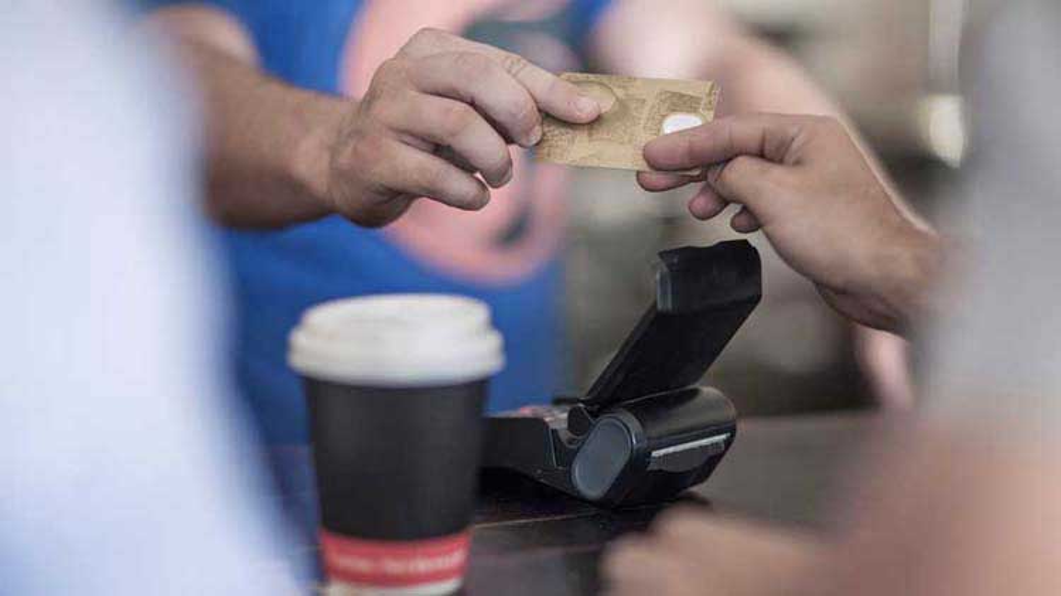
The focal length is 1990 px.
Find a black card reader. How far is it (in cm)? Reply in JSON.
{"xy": [645, 394], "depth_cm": 91.3}
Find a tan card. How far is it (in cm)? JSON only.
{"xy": [625, 119], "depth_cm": 98.0}
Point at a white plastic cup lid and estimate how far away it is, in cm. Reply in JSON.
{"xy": [398, 340], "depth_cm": 70.8}
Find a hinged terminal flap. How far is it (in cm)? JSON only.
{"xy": [683, 322], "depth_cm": 87.9}
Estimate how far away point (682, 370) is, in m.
0.917
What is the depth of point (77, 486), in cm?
67.6
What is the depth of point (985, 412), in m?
0.631
